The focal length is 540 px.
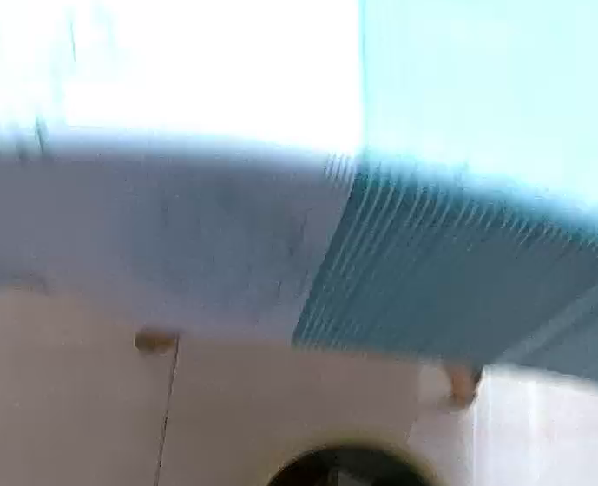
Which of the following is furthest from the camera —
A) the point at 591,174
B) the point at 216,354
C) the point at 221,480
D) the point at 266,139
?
the point at 216,354

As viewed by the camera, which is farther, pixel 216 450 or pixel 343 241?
pixel 216 450

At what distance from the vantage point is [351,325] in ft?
0.832

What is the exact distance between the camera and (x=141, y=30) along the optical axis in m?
0.188

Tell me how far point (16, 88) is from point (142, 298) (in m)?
0.114

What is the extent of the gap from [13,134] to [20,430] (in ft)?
2.292

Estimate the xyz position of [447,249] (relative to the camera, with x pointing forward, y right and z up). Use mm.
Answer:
(194, 55, -1)

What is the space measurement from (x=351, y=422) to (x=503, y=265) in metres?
0.633

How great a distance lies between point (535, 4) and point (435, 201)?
165mm

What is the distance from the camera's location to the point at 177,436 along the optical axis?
72.6 cm

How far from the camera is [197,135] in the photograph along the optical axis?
0.164 meters

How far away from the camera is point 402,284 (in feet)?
0.716

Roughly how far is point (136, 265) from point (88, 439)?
2.004ft

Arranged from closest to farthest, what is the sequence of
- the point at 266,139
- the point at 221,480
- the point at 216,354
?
the point at 266,139
the point at 221,480
the point at 216,354

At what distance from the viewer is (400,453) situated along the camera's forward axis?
52.7cm

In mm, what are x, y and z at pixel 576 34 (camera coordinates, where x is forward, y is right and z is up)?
(245, 145, 121)

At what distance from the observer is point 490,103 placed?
194 millimetres

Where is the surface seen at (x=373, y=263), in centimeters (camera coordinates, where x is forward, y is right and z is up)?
(20.6, 2.9, -0.7)

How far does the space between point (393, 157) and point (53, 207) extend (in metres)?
0.118

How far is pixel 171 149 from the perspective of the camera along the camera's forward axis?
163 mm

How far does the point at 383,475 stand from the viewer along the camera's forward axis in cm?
58.6

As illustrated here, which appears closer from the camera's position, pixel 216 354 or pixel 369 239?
pixel 369 239

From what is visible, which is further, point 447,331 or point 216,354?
point 216,354
